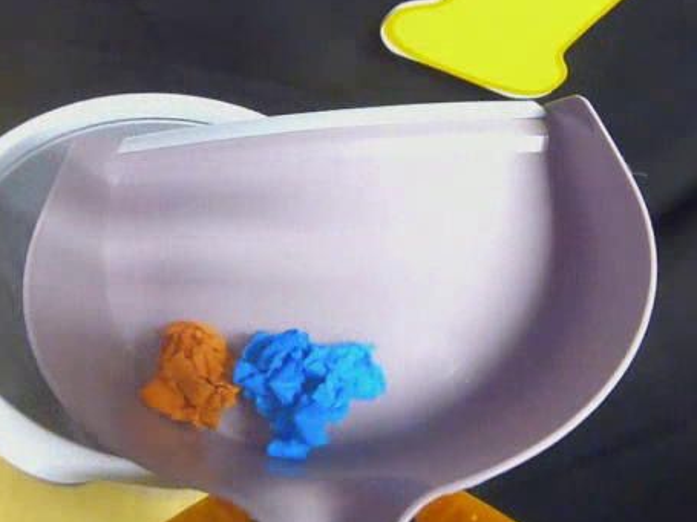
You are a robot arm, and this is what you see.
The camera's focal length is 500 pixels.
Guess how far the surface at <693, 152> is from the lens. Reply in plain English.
The depth is 42.1 cm.
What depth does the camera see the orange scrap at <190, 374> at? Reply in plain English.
About 14.8 cm.
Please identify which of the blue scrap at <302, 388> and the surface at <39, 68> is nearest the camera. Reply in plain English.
Should be the blue scrap at <302, 388>.
